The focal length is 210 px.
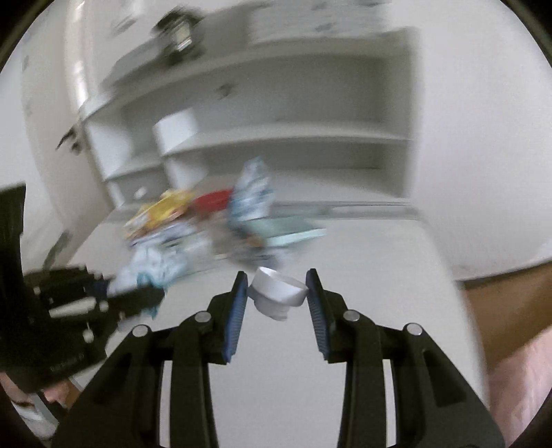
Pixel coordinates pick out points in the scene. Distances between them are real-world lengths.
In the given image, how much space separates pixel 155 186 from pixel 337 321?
1.972 ft

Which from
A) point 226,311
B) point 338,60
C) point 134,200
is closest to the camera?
point 226,311

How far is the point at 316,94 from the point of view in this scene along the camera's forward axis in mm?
429

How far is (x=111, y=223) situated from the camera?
0.493 meters

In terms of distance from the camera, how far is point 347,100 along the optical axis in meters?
0.427

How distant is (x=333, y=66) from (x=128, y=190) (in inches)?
26.26

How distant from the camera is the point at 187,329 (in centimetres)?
6.5

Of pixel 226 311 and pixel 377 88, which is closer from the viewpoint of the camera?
pixel 226 311

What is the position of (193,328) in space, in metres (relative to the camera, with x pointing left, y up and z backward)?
(0.030, -0.036, -0.066)

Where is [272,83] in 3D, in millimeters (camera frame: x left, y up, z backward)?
(15, 341, -423)

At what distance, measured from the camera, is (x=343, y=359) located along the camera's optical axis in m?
0.063

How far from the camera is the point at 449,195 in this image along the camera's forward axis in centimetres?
52.8

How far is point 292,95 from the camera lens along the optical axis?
0.438 meters

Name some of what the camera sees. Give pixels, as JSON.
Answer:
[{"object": "red dish", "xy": [212, 200]}, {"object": "yellow packet", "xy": [166, 207]}, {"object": "small white cap", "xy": [277, 291]}, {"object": "blue-and-white bag", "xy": [252, 196]}, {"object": "cloth", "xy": [152, 269]}, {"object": "white desk", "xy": [276, 379]}]

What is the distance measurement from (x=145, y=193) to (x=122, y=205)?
0.400ft

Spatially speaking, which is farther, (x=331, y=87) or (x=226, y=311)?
(x=331, y=87)

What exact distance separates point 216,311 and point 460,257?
1.023 meters

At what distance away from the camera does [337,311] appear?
0.080m
